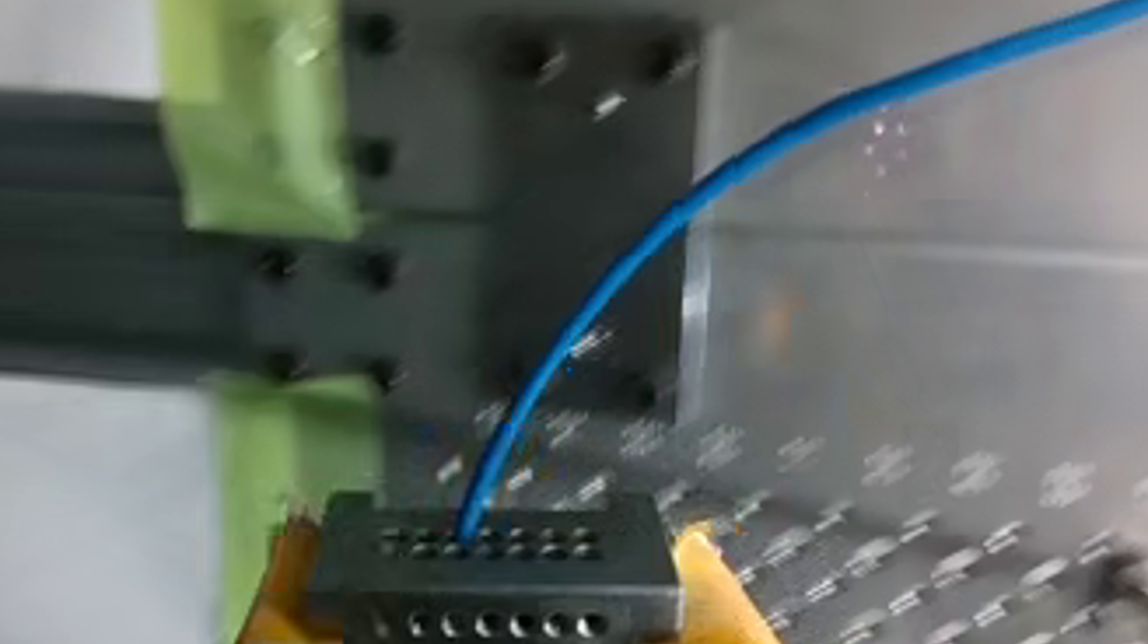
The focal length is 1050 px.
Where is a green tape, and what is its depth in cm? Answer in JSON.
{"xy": [253, 110], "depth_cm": 27.6}
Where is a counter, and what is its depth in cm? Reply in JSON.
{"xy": [953, 502], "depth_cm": 25.8}
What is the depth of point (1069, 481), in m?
0.250
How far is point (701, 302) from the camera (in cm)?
26.1
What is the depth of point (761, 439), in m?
0.267
